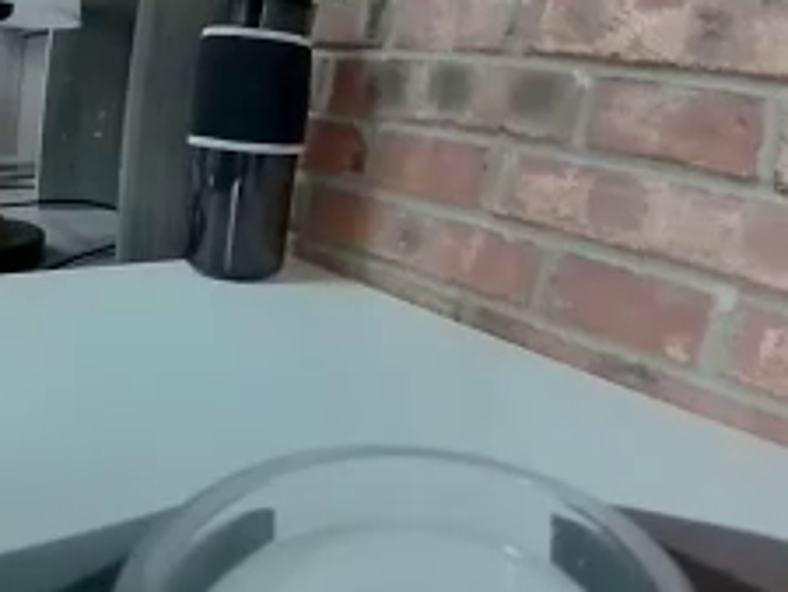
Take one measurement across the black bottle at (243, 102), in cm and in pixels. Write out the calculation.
Physical size ≈ 8.5 cm
Edge pixels: (192, 104), (304, 100)
Size in the image = √((304 − 192)² + (104 − 100)²) = 112 px
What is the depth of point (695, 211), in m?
0.291
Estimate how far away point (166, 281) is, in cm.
37.9
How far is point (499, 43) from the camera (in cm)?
36.5
